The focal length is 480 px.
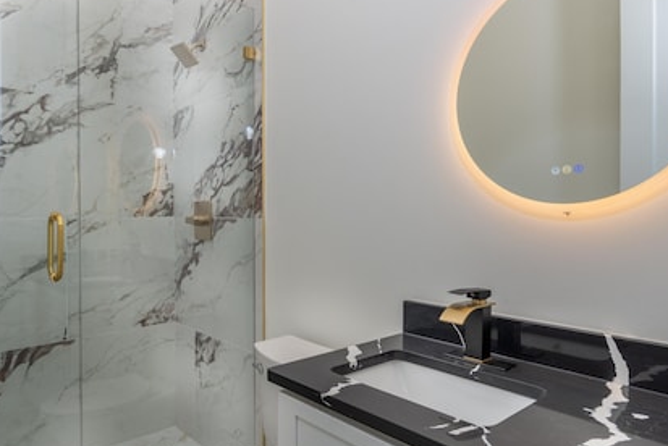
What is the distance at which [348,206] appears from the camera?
1.64m

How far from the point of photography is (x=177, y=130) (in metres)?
2.38

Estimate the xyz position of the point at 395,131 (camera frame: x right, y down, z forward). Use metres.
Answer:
(0.18, -0.28, 1.50)

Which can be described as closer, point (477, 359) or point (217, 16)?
point (477, 359)

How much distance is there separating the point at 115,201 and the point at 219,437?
48.5 inches

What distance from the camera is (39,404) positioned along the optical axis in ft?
6.55

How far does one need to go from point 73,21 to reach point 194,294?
4.62ft

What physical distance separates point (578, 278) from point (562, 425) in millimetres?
398

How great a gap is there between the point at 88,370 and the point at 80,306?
312 mm

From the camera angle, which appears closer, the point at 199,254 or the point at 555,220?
the point at 555,220

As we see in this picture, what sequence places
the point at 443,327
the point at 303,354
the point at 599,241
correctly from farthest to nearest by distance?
1. the point at 303,354
2. the point at 443,327
3. the point at 599,241

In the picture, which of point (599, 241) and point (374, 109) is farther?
point (374, 109)

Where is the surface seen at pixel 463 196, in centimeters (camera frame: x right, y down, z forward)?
(34, -7, 135)

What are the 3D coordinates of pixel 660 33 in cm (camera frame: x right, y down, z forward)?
(66, -39, 106)

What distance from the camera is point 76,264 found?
2.09 metres

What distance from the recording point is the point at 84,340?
2.13 meters

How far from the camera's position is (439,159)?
1402 millimetres

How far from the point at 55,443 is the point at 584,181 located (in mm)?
2287

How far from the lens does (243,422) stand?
211 cm

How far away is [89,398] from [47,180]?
104 cm

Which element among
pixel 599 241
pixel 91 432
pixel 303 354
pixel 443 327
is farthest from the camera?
pixel 91 432

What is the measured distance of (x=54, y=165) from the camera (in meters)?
2.01

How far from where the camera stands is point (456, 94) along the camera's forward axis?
1.36 meters
